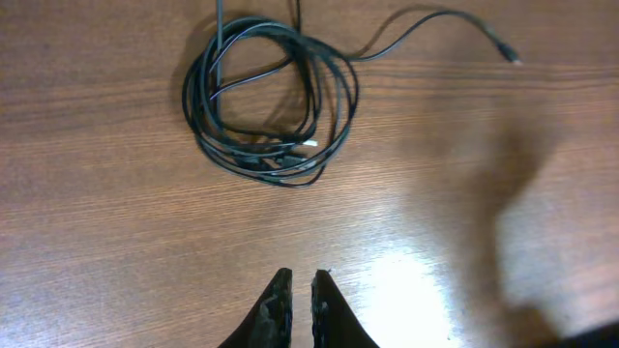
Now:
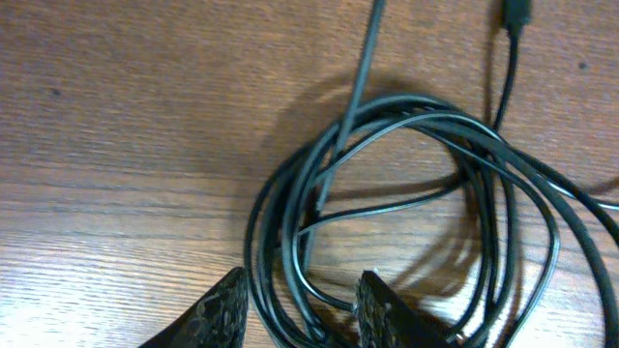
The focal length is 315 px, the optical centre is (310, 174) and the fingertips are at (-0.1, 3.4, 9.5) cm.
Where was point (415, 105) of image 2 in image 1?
[254, 22]
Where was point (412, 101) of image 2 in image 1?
[251, 20]
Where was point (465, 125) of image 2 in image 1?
[282, 29]
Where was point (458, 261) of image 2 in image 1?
[298, 103]
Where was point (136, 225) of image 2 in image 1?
[117, 115]
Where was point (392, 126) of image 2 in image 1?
[243, 33]
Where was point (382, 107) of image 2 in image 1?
[236, 25]
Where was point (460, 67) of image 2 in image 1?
[274, 2]
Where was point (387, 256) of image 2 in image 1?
[261, 107]
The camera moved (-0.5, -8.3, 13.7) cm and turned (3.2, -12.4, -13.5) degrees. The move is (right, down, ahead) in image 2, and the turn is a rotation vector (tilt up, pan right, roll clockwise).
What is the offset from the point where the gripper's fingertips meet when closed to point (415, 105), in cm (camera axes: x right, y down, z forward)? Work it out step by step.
Match in image 1: (254, 22)
Lens distortion: small
Without the rotation = (254, 22) rotated by (-3.2, 12.4, 13.5) degrees = (357, 43)
Parallax in y = 43 - 105 = -62 px
Pixels from centre = 43 - 174 = -131 px
Depth = (focal length * move down - pixels from centre * move ahead) / parallax = (315 * (-8.3) - (-131) * 13.7) / (-62) = (-2614.5 - (-1794.7)) / (-62) = -819.8 / (-62) = 13.2 cm
Right of the camera = (x - centre x) * depth / focal length = (415 - 310) * 13.2 / 315 = 4.4 cm
Down from the camera = (y - centre y) * depth / focal length = (105 - 174) * 13.2 / 315 = -2.9 cm
From the fingertips = (right, down, depth) - fingertips = (4.4, -2.9, 13.2) - (-0.1, 3.4, 9.5) = (4.5, -6.3, 3.7) cm
Is that point where the fingertips would close? no
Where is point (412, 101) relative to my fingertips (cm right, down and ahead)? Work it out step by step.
Match in image 1: (251, 20)
Lens distortion: small
Without the rotation = (251, 20) rotated by (-3.2, 12.4, 13.5) degrees = (354, 41)
Parallax in y = 41 - 101 = -60 px
Pixels from centre = 41 - 174 = -133 px
Depth = (focal length * move down - pixels from centre * move ahead) / parallax = (315 * (-8.3) - (-133) * 13.7) / (-60) = (-2614.5 - (-1822.1)) / (-60) = -792.4 / (-60) = 13.2 cm
Right of the camera = (x - centre x) * depth / focal length = (412 - 310) * 13.2 / 315 = 4.3 cm
Down from the camera = (y - centre y) * depth / focal length = (101 - 174) * 13.2 / 315 = -3.1 cm
From the fingertips = (right, down, depth) - fingertips = (4.3, -3.1, 13.2) - (-0.1, 3.4, 9.5) = (4.4, -6.5, 3.7) cm
Is that point where the fingertips would close? no
